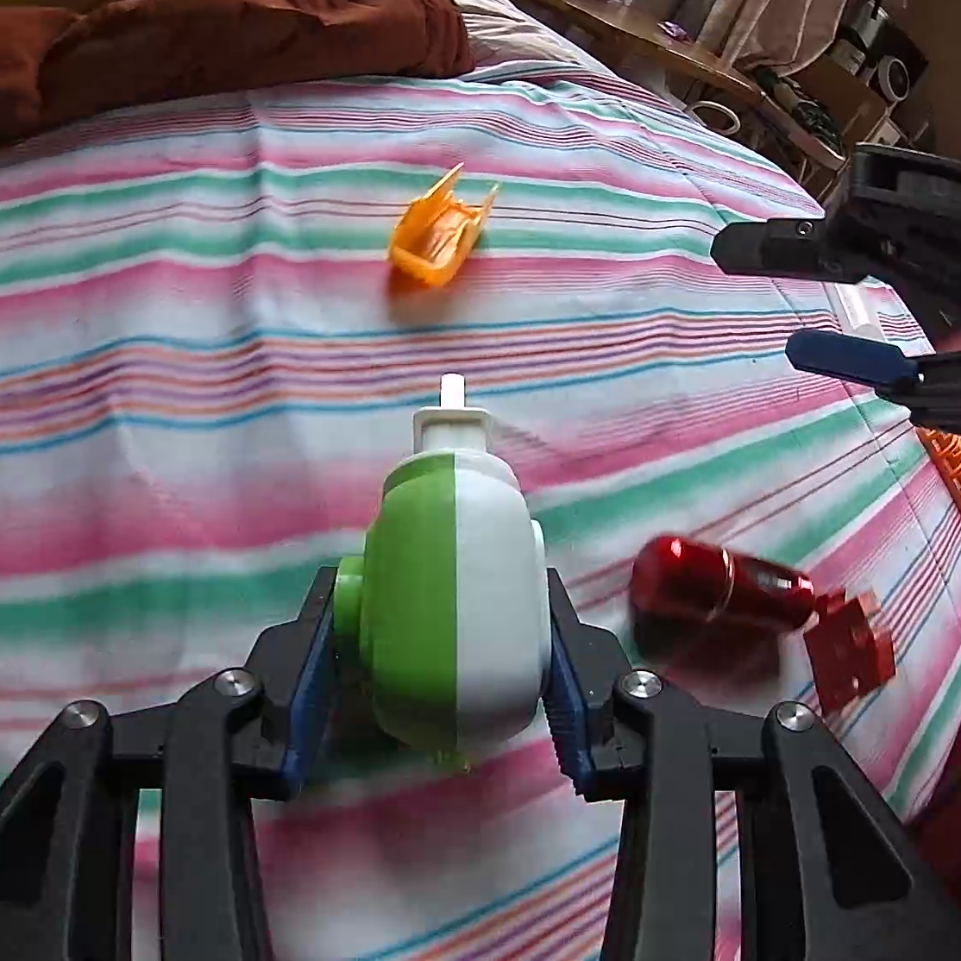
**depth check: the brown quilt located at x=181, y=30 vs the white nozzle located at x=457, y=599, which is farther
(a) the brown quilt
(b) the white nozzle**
(a) the brown quilt

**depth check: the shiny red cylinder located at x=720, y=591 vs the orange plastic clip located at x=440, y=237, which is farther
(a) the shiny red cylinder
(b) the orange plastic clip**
(b) the orange plastic clip

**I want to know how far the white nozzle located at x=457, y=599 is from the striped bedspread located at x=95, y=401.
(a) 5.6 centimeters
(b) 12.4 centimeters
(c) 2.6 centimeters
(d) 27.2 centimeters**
(b) 12.4 centimeters

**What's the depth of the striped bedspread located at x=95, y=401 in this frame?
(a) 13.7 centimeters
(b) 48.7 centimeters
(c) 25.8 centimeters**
(a) 13.7 centimeters

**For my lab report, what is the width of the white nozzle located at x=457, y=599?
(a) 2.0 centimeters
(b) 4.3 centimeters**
(b) 4.3 centimeters

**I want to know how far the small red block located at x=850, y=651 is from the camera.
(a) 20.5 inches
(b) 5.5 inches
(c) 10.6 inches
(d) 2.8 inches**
(b) 5.5 inches

